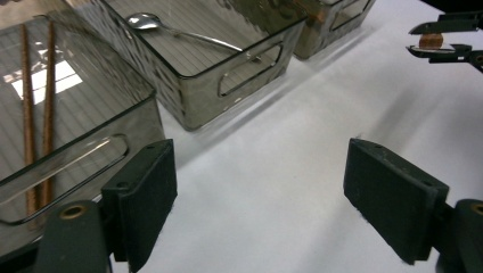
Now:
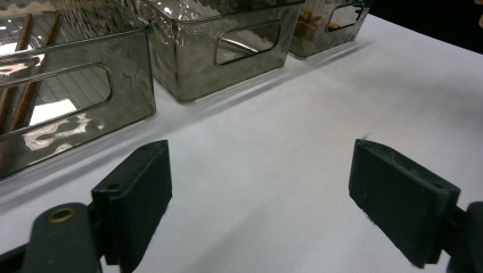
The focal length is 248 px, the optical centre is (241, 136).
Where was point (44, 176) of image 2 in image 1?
hidden
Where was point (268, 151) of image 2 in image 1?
[269, 181]
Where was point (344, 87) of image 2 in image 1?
[344, 94]
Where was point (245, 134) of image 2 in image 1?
[249, 163]
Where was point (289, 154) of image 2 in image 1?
[289, 182]
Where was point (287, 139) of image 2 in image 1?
[287, 165]
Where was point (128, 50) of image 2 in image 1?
[139, 116]
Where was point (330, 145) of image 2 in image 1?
[326, 168]
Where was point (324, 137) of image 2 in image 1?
[320, 160]
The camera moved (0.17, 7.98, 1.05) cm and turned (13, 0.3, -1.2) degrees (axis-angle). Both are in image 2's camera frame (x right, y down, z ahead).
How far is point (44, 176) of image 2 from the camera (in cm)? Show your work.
In image 1: hidden, so can't triangulate
Depth by eye ≈ 16.1 cm
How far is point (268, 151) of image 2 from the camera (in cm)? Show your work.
In image 1: (269, 181)
Lens distortion: small
Corrected for the turn = (269, 181) rotated by (-13, -0.3, 1.2) degrees = (268, 243)
Shift in y = 243 - 151 = 92 px
Pixels from centre = 243 - 136 = 107 px
Depth = (focal length · move down - pixels from centre · move ahead) / shift = (248 · 7.98 - 107 · 1.05) / 92 = (1979.04 - 112.35) / 92 = 1866.69 / 92 = 20.3 cm
